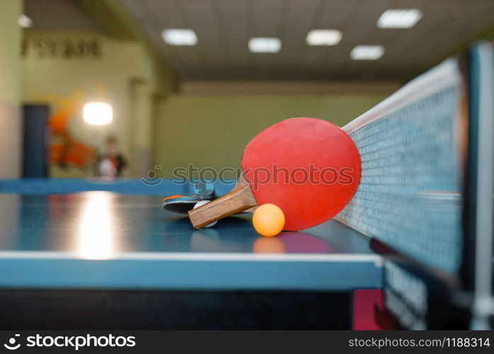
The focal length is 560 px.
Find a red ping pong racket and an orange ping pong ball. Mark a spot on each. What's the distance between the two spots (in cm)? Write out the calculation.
Red ping pong racket: pixel (293, 175), depth: about 72.2 cm
Orange ping pong ball: pixel (268, 219), depth: about 68.7 cm
Difference across the image: about 6.4 cm
Depth difference = 72.2 - 68.7 = 3.5 cm
Distance = sqrt(difference across the image^2 + depth difference^2) = sqrt(6.4^2 + 3.5^2) = 7.3 cm
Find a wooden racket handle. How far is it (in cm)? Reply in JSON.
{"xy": [223, 207], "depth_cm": 71.4}
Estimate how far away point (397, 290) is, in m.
0.553
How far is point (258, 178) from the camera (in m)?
0.733
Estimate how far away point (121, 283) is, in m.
0.573
